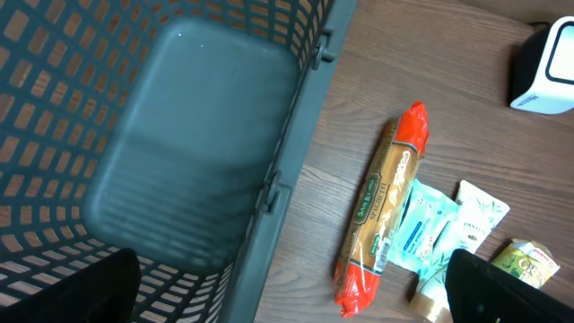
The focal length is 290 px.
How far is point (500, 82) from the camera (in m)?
0.498
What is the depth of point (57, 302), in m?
0.061
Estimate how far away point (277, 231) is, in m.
0.177
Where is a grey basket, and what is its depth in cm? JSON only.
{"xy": [296, 153], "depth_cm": 18.4}
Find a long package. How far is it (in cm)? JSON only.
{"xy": [381, 211], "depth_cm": 40.2}
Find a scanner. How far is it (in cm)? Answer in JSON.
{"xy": [543, 66], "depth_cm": 42.6}
